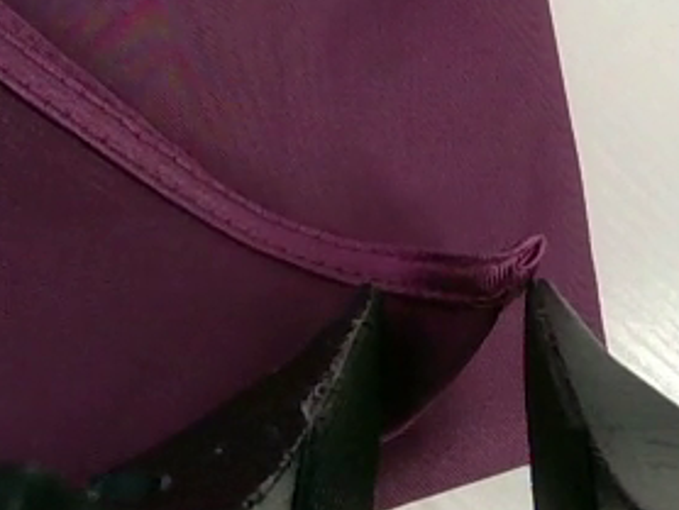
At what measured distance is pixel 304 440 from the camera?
0.091m

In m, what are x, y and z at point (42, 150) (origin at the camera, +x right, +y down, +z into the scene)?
(-0.043, -0.016, 0.147)

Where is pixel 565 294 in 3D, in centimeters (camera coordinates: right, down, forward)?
(4.6, 0.8, 19.3)

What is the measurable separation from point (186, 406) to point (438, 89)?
0.075m

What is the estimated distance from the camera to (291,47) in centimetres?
16.9

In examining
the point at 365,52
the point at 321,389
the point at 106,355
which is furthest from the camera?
the point at 365,52

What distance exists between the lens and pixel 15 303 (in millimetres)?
143

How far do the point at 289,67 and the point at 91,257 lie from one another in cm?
4.8

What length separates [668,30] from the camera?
0.746ft

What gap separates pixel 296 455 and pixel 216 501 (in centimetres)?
1.4

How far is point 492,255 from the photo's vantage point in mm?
178

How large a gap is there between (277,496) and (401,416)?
0.092m

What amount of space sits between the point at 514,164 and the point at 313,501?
4.48 inches

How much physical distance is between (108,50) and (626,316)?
123 millimetres

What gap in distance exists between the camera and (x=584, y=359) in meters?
0.113

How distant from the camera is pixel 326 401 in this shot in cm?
10.1

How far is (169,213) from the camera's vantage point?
155 millimetres

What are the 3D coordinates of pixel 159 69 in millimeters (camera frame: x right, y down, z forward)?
(-29, -30, 158)

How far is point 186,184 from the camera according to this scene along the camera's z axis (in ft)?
0.514

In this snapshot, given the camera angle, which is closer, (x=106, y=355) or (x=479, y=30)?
(x=106, y=355)

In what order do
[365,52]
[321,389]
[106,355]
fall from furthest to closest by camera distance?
[365,52] → [106,355] → [321,389]

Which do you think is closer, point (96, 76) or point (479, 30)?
point (96, 76)
